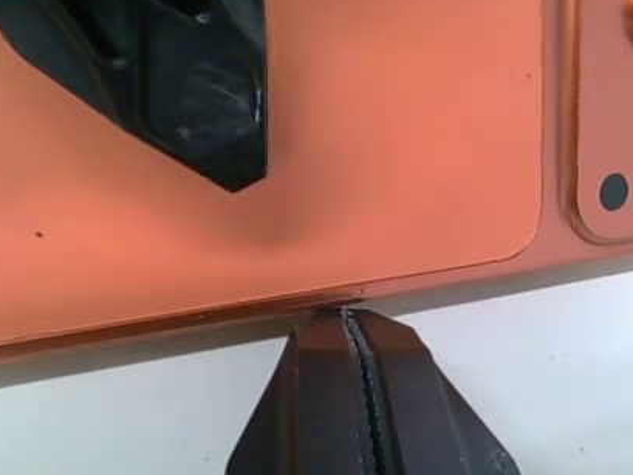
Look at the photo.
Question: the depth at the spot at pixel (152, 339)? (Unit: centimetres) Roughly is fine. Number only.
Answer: 9

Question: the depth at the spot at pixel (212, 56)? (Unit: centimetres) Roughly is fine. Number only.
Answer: 7

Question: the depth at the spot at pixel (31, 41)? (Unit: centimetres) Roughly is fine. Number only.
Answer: 7

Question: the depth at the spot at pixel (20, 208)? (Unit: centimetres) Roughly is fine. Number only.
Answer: 8

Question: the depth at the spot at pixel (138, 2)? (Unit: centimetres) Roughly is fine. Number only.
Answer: 6

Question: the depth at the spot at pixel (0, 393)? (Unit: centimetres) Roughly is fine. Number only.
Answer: 9

